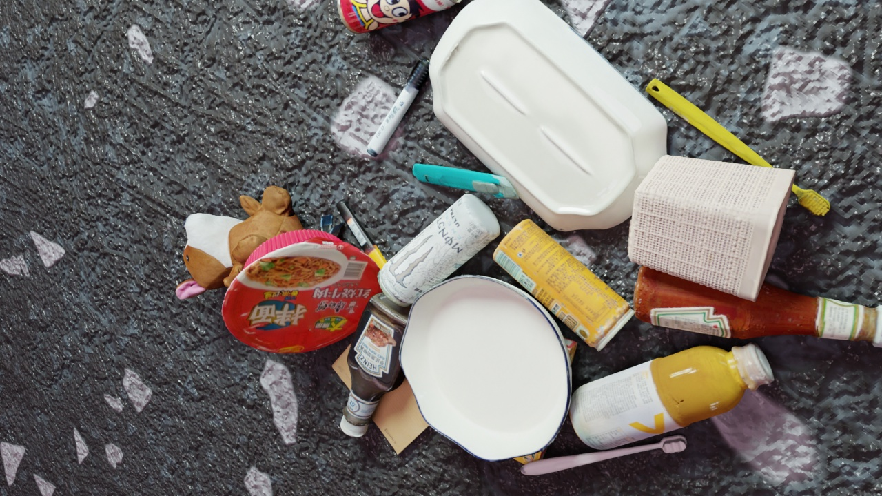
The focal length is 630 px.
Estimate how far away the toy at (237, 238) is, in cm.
84.0
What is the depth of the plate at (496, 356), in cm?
68.7
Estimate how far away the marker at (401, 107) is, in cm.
73.0
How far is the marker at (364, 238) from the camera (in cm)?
79.2
